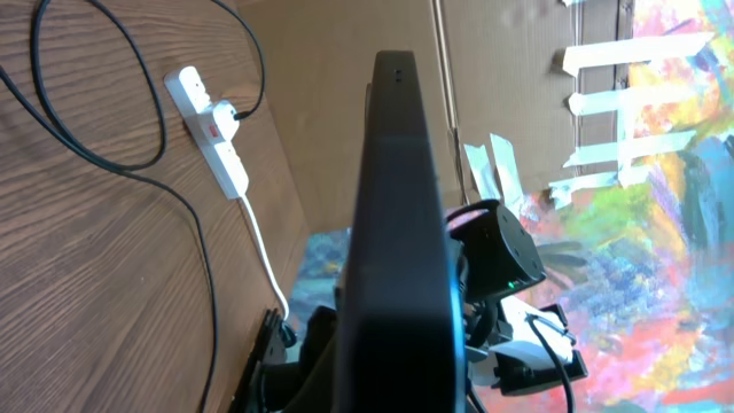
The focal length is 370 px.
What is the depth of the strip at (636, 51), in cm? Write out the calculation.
Real size ≈ 34.0 cm
Opposite edges: (564, 62), (707, 42)
Size in the image = √((707 − 564)² + (62 − 42)²) = 144 px
Depth = focal length × real size ÷ size in the image = 370 × 34.0 ÷ 144 = 87.4 cm
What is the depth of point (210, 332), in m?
0.48
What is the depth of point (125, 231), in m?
0.37
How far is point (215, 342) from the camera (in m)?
0.49
